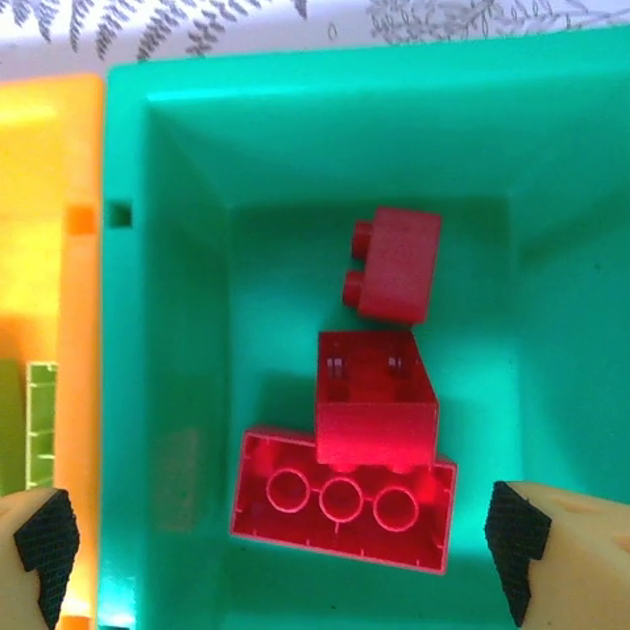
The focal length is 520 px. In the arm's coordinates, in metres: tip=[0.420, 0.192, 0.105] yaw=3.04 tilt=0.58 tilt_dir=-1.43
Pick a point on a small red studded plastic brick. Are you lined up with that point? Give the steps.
Small red studded plastic brick: pixel (374, 396)
Spot straight below the gripper: (311, 455)
Offset right in the picture ≈ 0.018 m
Offset up in the picture ≈ 0.018 m
Picture right, in the arm's axes = (cos(yaw), sin(yaw)) = (cos(3.04), sin(3.04)) = (-0.995, 0.101)
Picture up, in the arm's axes = (-sin(yaw), cos(yaw)) = (-0.101, -0.995)
Move = offset right · picture right + offset up · picture up = 0.018 · (-0.995, 0.101) + 0.018 · (-0.101, -0.995) = (-0.020, -0.016) m
New position = tip + move = (0.420, 0.192) + (-0.020, -0.016) = (0.400, 0.176) m
Length of the move = √((-0.020)² + (-0.016)²) = 0.026 m
Lined up (within 0.02 m)? 0.026 ≥ 0.02, so no
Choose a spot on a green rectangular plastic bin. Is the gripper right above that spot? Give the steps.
Green rectangular plastic bin: pixel (548, 145)
Spot straight below the gripper: (311, 455)
Offset right in the picture ≈ 0.064 m
Offset up in the picture ≈ 0.082 m
Picture right, in the arm's axes = (cos(yaw), sin(yaw)) = (cos(3.04), sin(3.04)) = (-0.995, 0.101)
Picture up, in the arm's axes = (-sin(yaw), cos(yaw)) = (-0.101, -0.995)
Move = offset right · picture right + offset up · picture up = 0.064 · (-0.995, 0.101) + 0.082 · (-0.101, -0.995) = (-0.072, -0.075) m
New position = tip + move = (0.420, 0.192) + (-0.072, -0.075) = (0.348, 0.117) m
Length of the move = √((-0.072)² + (-0.075)²) = 0.104 m
Lined up (within 0.02 m)? 0.104 ≥ 0.02, so no
